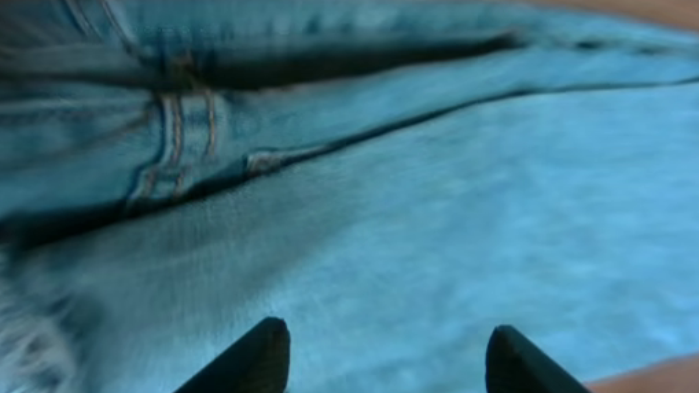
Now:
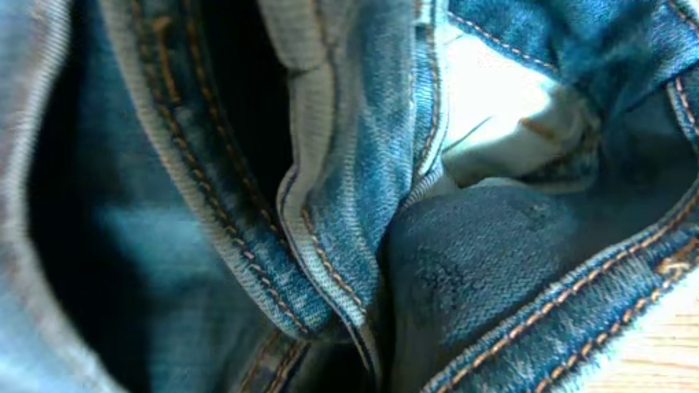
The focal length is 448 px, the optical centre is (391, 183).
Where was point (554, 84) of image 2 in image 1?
out of view
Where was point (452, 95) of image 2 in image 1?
out of view
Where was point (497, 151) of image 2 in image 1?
out of view
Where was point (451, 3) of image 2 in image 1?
out of view
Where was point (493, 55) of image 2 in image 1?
out of view
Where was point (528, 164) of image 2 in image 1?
out of view
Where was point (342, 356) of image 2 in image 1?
on the gripper
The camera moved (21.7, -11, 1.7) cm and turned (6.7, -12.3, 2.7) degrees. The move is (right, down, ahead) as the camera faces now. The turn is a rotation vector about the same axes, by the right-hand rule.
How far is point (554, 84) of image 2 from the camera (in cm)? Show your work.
Match in image 1: out of view, so can't triangulate
Estimated depth ≈ 16.4 cm
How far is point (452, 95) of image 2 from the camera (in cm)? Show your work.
Match in image 1: out of view, so can't triangulate
Estimated depth ≈ 16.5 cm
